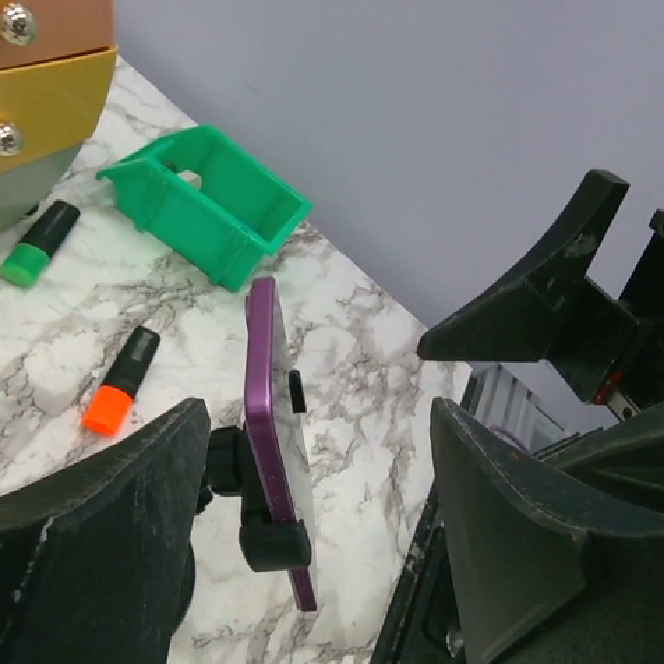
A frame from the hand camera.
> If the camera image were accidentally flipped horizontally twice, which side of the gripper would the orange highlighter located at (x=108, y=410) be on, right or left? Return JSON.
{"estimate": "left"}
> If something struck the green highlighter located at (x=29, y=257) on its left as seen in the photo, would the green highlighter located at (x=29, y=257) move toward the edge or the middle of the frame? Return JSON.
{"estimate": "the middle"}
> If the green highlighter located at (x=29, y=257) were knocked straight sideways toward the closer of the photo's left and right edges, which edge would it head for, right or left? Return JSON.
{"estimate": "left"}
